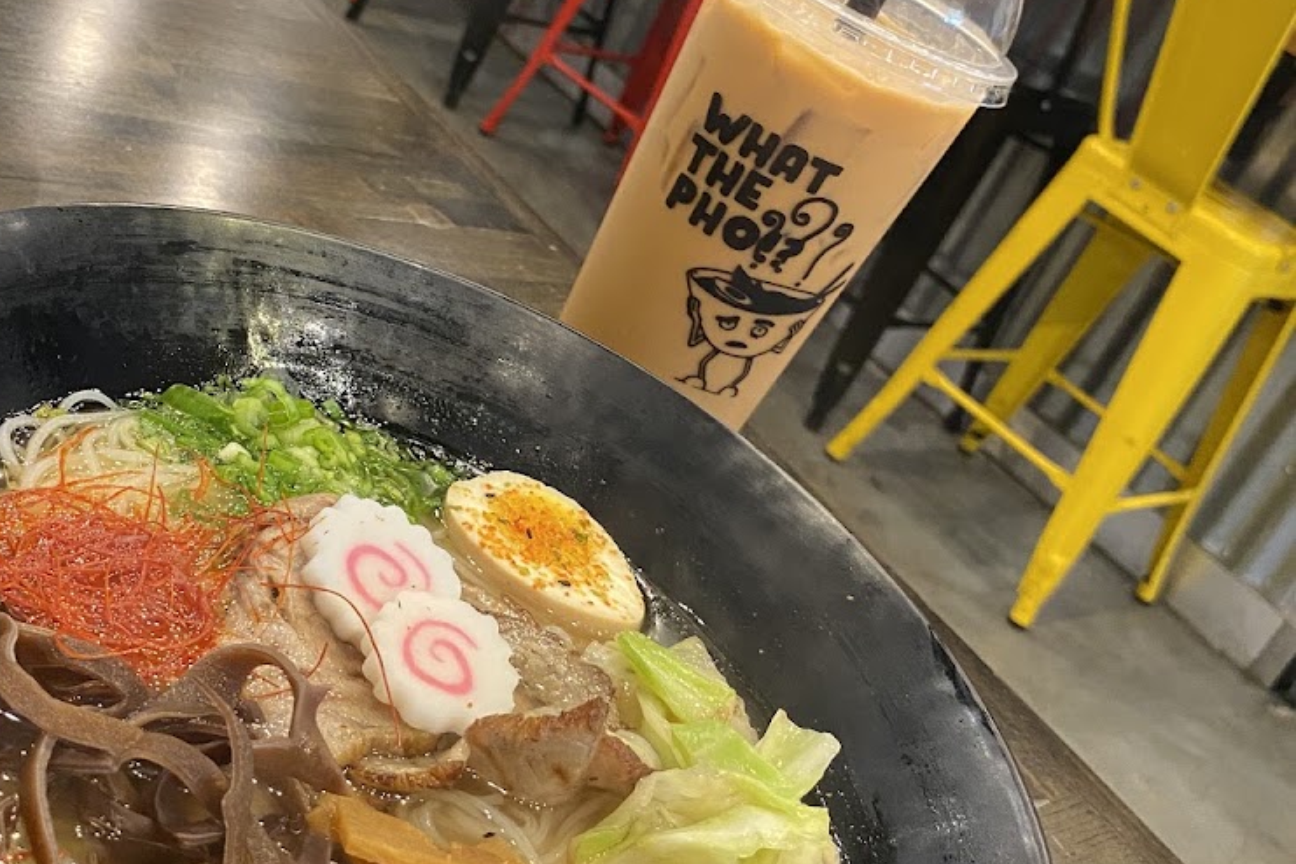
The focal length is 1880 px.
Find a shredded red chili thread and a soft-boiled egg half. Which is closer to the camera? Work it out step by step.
Shredded red chili thread: pixel (121, 567), depth ≈ 33.9 cm
Soft-boiled egg half: pixel (543, 551), depth ≈ 37.6 cm
Comparison: 33.9 < 37.6
Closer to the camera: shredded red chili thread
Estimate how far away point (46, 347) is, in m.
0.347
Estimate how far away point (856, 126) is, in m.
0.435
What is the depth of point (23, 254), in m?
0.341
